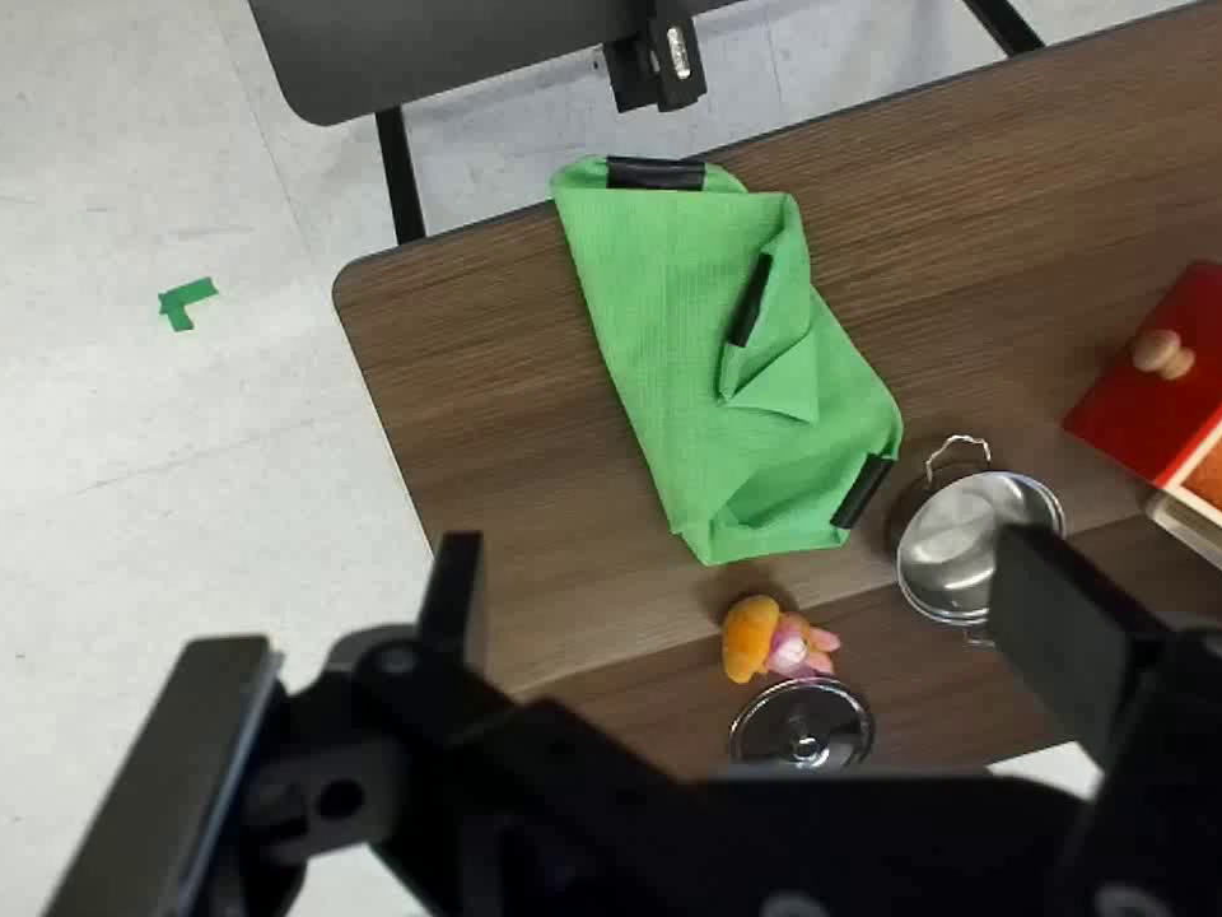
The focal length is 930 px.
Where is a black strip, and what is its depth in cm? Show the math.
Position in the image: (633, 173)
Opposite edges: (608, 171), (703, 177)
Span in the image = sqrt((703 - 608)^2 + (177 - 171)^2) = 95 px
True span ≈ 4.7 cm
Depth = focal length * true span / span in the image = 930 * 4.7 / 95 = 46.0 cm
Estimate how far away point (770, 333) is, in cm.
47.5
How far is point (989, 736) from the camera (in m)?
0.63
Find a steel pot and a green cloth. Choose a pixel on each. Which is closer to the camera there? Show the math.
Steel pot: at (968, 498), depth ≈ 55.3 cm
Green cloth: at (764, 418), depth ≈ 50.0 cm
Comparison: 50.0 < 55.3
Closer to the camera: green cloth
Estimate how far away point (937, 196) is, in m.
0.47
